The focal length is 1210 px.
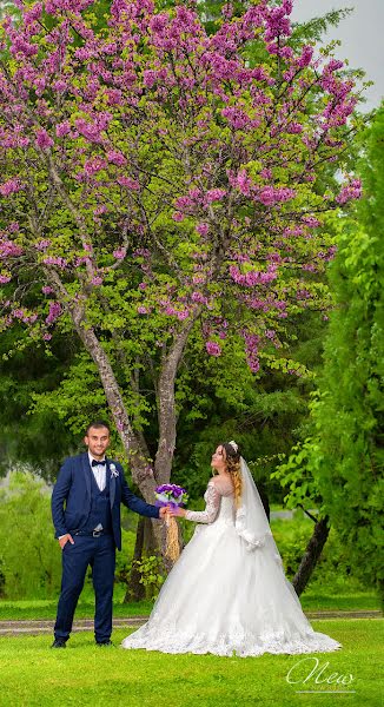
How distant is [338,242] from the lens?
29.9 ft

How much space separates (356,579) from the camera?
356 inches

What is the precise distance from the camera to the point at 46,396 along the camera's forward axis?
23.7m

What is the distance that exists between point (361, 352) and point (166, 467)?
13.5 meters

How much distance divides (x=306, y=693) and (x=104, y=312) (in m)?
13.8

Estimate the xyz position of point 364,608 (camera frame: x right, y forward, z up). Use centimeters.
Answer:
(393, 2756, -581)

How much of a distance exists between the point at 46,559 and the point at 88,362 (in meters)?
10.3

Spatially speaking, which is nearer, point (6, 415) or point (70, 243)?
point (70, 243)

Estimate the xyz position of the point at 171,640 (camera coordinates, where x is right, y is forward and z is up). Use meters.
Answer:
(-0.21, 12.35, -2.93)

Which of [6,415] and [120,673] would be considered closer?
[120,673]

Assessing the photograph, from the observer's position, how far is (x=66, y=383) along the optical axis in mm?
23578

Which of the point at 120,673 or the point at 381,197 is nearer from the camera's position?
the point at 381,197

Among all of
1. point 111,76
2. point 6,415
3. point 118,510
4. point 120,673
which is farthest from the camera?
point 6,415

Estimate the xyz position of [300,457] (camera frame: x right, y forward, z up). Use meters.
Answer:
(1.03, 11.46, -0.99)

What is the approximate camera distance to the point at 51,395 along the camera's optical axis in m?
23.6

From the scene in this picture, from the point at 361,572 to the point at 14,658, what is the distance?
4.63m

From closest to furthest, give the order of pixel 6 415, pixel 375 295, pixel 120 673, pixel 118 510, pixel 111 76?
pixel 375 295 → pixel 120 673 → pixel 118 510 → pixel 111 76 → pixel 6 415

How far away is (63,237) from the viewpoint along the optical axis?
69.1ft

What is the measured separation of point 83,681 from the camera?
1005cm

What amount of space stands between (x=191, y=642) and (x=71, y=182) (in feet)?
42.2

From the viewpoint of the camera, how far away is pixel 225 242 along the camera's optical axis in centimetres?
2044

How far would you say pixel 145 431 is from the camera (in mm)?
26641

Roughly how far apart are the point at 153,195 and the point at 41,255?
91.4 inches
